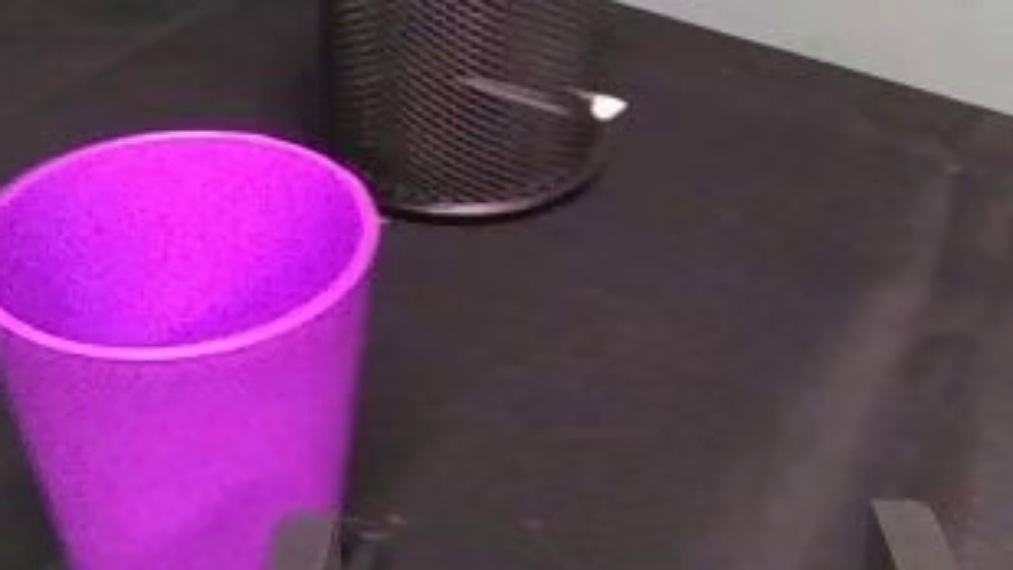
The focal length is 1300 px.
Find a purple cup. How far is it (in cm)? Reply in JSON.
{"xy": [165, 286], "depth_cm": 23.4}
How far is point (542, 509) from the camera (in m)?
0.268
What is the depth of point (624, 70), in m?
0.447
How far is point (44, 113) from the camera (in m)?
0.397
